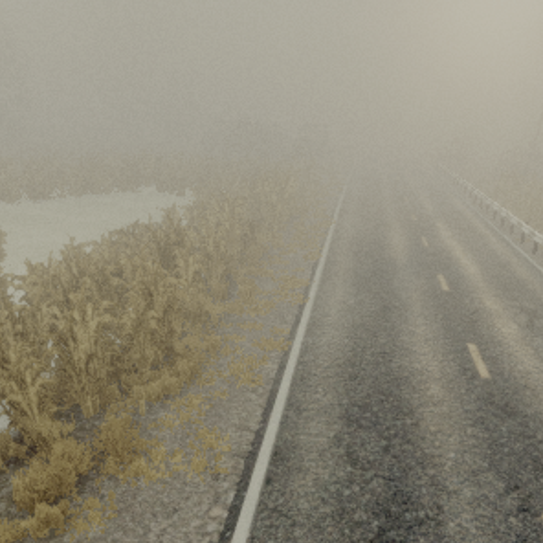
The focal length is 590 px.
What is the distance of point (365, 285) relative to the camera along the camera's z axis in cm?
1649

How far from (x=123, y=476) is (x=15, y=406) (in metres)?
2.04

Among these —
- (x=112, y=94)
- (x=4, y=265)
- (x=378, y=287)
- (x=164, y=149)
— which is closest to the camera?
(x=378, y=287)

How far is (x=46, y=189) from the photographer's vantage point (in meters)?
31.9

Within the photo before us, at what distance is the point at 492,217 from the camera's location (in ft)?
101

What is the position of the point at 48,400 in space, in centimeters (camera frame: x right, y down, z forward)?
(-335, 200, 888)

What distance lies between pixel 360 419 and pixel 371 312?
17.9ft

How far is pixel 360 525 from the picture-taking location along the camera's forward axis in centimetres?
635

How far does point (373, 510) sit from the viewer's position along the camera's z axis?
6.61 metres

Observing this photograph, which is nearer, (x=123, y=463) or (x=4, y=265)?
(x=123, y=463)

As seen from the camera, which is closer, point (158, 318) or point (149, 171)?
point (158, 318)

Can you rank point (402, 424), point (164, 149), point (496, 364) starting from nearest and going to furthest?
point (402, 424) → point (496, 364) → point (164, 149)

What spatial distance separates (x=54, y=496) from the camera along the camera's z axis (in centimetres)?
720

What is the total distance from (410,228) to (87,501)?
66.8 ft

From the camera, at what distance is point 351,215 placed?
92.9 ft

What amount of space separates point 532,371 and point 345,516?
19.6 ft

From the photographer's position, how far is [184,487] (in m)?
7.46

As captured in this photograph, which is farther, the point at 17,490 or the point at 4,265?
the point at 4,265

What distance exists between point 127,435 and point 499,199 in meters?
30.6
